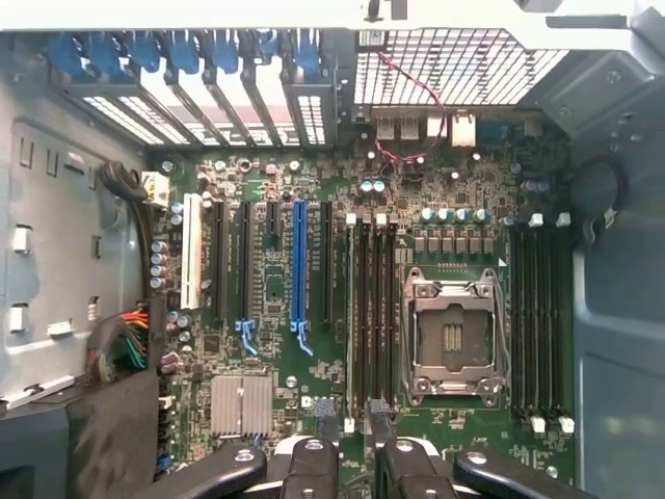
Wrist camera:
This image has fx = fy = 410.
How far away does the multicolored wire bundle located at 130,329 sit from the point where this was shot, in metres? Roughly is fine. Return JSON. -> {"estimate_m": 0.28}
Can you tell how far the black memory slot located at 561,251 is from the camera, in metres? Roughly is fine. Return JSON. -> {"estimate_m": 0.31}
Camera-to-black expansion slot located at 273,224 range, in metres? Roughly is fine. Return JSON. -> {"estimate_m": 0.31}
